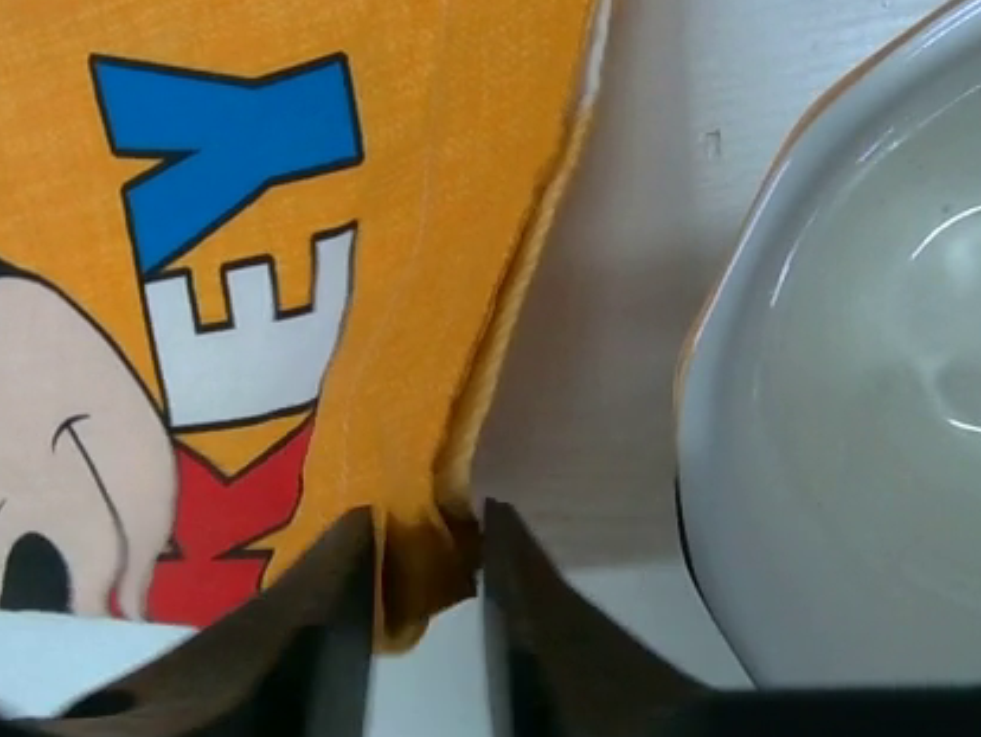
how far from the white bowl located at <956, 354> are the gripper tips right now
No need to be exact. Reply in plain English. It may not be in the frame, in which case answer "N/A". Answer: Around 10 cm, I'd say.
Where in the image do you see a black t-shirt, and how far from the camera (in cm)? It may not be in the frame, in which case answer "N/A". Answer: N/A
